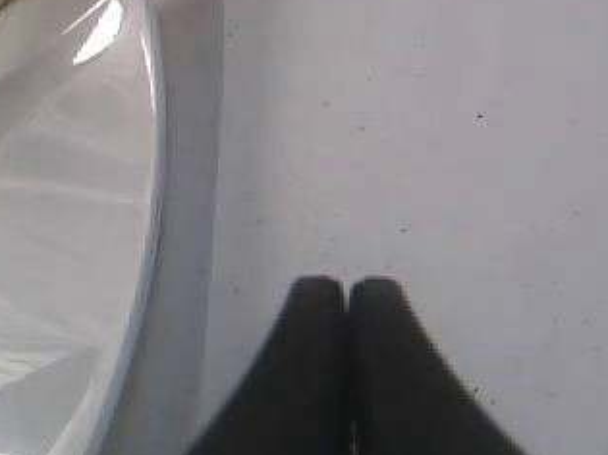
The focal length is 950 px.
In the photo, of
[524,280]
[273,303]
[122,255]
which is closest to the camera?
[524,280]

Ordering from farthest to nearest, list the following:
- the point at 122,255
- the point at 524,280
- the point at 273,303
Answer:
the point at 122,255 > the point at 273,303 > the point at 524,280

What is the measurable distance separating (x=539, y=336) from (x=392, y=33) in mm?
122

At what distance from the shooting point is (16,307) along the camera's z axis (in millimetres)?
423

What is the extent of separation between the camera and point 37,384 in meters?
0.388

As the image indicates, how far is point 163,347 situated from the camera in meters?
0.341

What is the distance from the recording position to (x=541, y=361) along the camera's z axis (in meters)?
0.235

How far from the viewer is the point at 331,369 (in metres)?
0.095

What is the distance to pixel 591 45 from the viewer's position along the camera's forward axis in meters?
0.255

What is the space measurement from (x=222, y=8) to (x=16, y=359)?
169mm

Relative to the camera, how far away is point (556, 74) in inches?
10.23

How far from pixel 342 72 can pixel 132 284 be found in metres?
0.115

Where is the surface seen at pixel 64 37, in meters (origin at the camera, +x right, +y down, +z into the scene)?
(-0.122, -0.097, 0.481)

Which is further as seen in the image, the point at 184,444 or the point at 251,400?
the point at 184,444

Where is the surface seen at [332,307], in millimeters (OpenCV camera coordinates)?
(3, 9, 110)

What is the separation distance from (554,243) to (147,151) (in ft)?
0.658

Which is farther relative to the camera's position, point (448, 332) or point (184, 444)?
point (184, 444)

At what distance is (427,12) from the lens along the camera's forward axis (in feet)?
1.002

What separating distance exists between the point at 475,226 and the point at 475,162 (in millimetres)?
20

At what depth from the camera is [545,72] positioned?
0.262m

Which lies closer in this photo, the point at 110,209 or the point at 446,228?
the point at 446,228

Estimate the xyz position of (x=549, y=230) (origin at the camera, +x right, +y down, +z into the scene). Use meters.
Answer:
(0.063, 0.001, 0.245)

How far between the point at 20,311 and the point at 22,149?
9.7 cm
